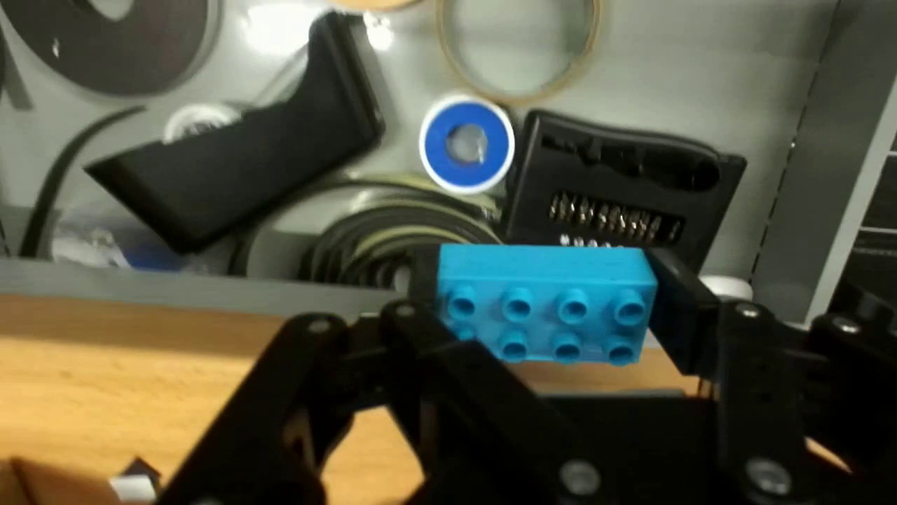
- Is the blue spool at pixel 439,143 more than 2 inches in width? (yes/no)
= Yes
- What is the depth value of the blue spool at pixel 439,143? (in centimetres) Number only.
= 33.6
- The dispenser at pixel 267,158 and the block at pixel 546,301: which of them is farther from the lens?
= dispenser
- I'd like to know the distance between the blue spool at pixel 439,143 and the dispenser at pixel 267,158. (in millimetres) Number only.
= 112
